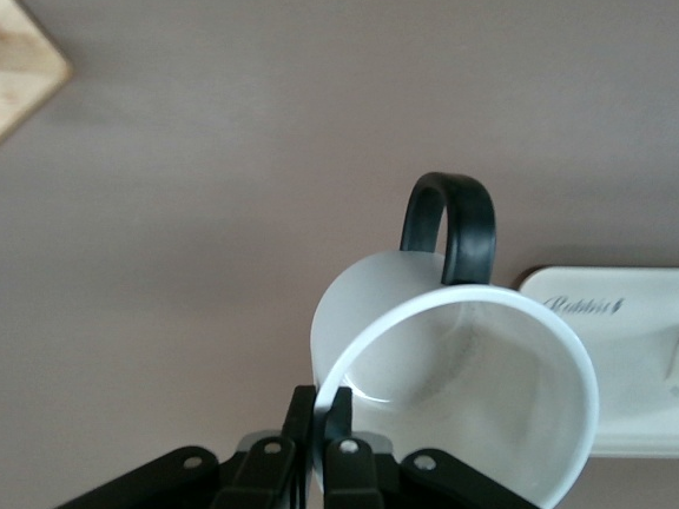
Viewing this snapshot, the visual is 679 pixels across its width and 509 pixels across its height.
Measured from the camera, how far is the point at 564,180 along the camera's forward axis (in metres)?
0.45

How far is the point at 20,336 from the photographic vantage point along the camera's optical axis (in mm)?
512

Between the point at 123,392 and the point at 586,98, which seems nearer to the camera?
the point at 586,98

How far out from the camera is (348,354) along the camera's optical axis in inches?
5.40

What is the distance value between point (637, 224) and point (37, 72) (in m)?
0.61

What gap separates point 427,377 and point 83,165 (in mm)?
418

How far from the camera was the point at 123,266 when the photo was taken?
1.607 ft

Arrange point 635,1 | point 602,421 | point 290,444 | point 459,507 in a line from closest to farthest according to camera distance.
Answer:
point 459,507
point 290,444
point 635,1
point 602,421

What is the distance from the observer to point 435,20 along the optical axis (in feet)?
1.39

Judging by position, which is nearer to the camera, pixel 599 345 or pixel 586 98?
pixel 586 98

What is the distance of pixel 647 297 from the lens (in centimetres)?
47.4

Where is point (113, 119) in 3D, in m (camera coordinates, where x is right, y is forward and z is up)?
(-0.224, 0.455, 0.134)

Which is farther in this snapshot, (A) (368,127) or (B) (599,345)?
(B) (599,345)

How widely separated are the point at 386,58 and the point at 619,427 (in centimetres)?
47.9

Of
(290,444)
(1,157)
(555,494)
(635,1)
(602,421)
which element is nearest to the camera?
(290,444)

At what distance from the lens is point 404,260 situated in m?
0.18

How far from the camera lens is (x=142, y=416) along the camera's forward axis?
20.86 inches

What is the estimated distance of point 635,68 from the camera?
427 millimetres

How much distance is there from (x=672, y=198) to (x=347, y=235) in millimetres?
333

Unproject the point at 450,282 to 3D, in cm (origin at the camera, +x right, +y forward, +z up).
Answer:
(3.5, 14.1, -0.9)

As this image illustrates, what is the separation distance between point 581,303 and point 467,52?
0.930 ft

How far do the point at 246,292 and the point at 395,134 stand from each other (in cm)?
22.5

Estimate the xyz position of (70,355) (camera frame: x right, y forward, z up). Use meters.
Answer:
(-0.302, 0.515, -0.113)
